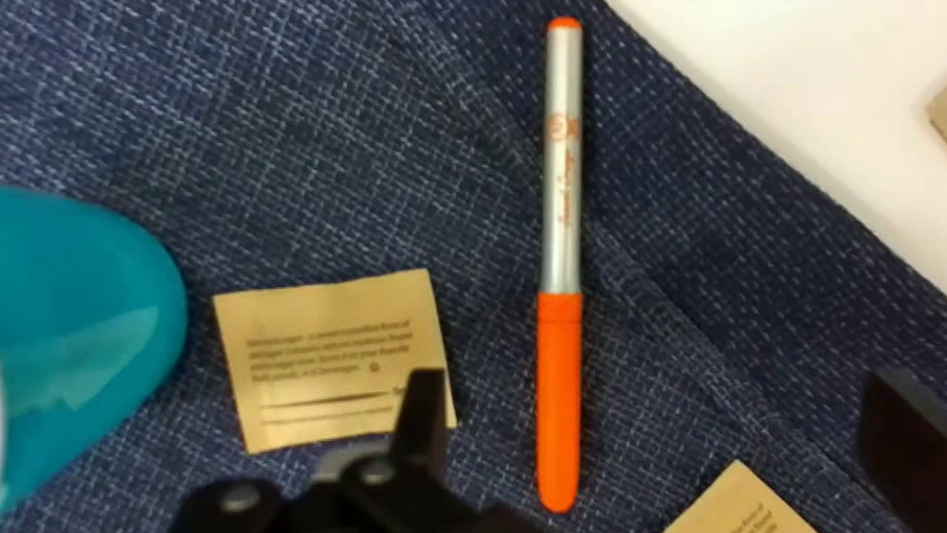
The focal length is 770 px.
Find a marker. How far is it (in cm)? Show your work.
Pixel: (563, 129)
Edge pixels: (557, 511), (562, 17)
Apparent size = sqrt((562 - 557)^2 + (511 - 17)^2) = 494 px
Physical size: about 14.3 cm
Depth = focal length * physical size / apparent size = 770 * 14.3 / 494 = 22.3 cm
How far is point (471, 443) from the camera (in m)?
0.238
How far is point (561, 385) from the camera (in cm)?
22.3
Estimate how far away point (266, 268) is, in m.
0.228
